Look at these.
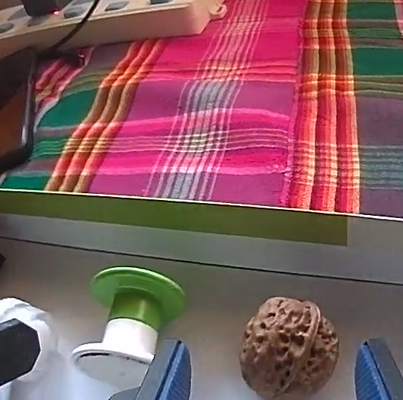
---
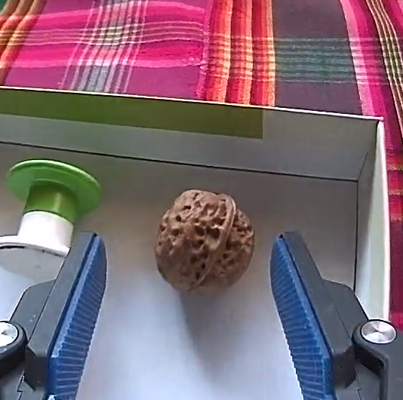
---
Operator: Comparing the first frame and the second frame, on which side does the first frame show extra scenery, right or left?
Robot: left
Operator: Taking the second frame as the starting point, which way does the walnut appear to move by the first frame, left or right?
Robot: right
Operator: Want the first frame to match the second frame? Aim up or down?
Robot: down
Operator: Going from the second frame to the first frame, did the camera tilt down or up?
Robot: up
